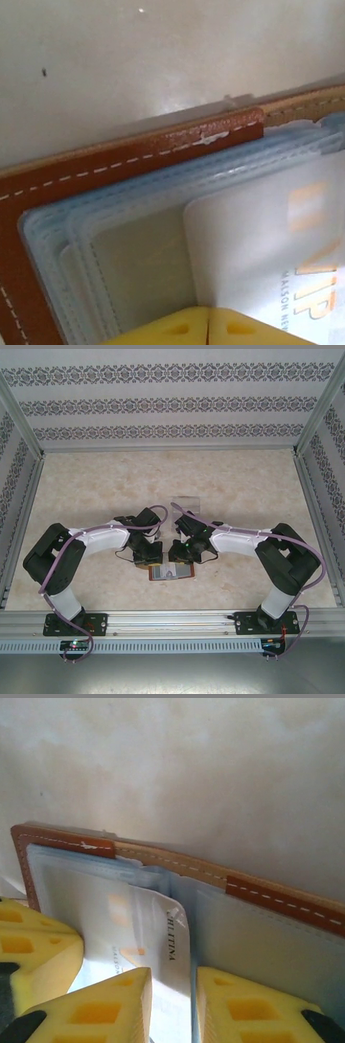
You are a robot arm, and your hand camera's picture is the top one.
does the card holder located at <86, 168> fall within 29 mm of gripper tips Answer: No.
